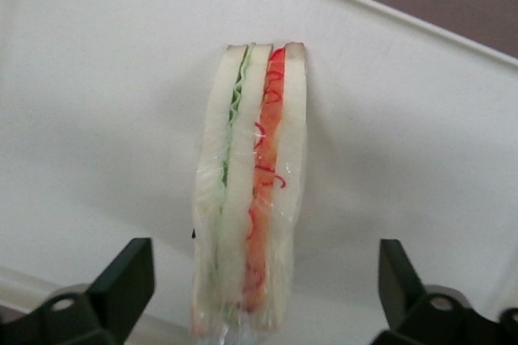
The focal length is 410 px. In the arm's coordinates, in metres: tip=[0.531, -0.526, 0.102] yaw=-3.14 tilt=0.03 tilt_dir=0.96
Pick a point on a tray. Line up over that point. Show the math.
Tray: pixel (456, 150)
Going straight down, the gripper lands at: (272, 228)
Offset right in the picture ≈ 0.109 m
Offset up in the picture ≈ 0.013 m
Picture right, in the arm's axes = (cos(yaw), sin(yaw)) = (cos(-3.14), sin(-3.14)) = (-1.000, -0.002)
Picture up, in the arm's axes = (-sin(yaw), cos(yaw)) = (0.002, -1.000)
Move = offset right × picture right + offset up × picture up = 0.109 × (-1.000, -0.002) + 0.013 × (0.002, -1.000) = (-0.109, -0.013) m
Target = tip + move = (0.531, -0.526) + (-0.109, -0.013) = (0.422, -0.539) m
Distance to move = √((-0.109)² + (-0.013)²) = 0.110 m
Already lined up (within 0.02 m)? 0.110 ≥ 0.02, so no
